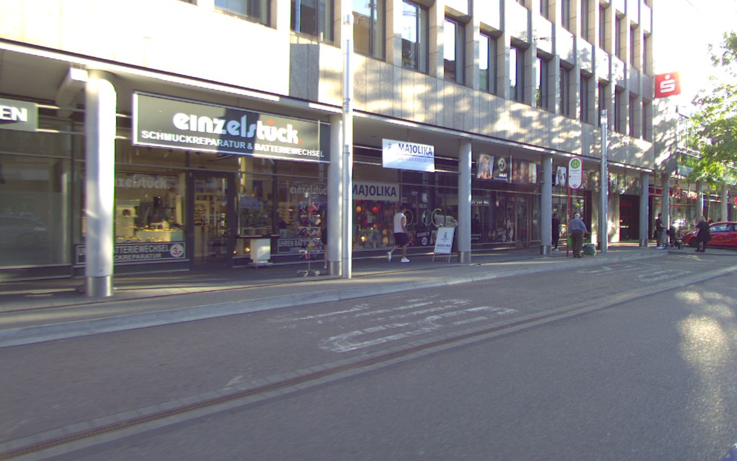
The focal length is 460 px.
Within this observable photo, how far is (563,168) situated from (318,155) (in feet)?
38.9

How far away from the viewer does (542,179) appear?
17.6m

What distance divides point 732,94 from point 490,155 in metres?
16.4

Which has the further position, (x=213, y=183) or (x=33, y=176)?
(x=213, y=183)

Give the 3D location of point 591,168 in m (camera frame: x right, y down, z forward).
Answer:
(9.83, -2.63, 20.10)

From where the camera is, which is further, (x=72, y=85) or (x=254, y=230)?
(x=254, y=230)

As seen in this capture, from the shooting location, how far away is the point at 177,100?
896 cm

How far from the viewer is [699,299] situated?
28.7 feet

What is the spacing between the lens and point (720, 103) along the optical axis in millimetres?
22656

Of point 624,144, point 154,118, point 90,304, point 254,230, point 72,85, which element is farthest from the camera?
point 624,144

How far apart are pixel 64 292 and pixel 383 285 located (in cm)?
582

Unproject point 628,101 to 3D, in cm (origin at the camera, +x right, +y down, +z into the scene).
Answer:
(1255, -595, 2181)

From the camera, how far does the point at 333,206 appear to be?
37.1 feet

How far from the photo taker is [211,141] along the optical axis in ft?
30.8

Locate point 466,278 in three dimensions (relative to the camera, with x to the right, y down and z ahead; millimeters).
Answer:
(2360, 1116, 11069)

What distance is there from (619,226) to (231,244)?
2530cm

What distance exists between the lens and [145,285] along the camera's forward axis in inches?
368

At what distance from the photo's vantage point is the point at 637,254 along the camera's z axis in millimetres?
17750

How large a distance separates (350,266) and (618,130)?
1541cm

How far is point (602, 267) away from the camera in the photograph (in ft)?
46.0

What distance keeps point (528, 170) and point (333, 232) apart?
904 centimetres

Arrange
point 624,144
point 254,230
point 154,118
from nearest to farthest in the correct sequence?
point 154,118 → point 254,230 → point 624,144

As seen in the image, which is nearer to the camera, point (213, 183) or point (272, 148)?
point (272, 148)
